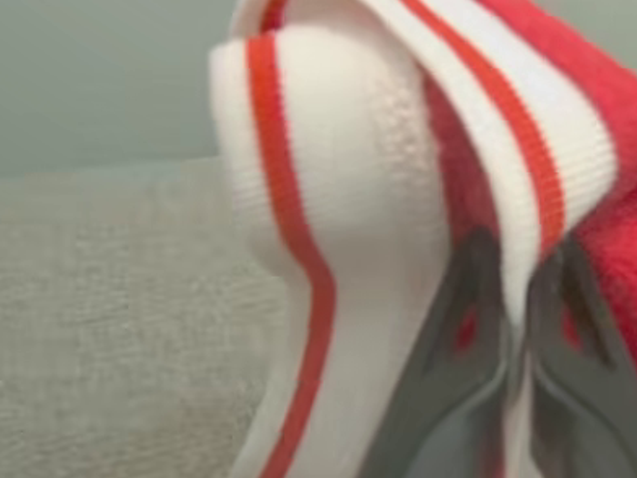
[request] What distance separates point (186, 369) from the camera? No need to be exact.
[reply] I'd say 11in.
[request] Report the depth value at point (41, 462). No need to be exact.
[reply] That's 10in.
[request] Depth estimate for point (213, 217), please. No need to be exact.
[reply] Its depth is about 14in.
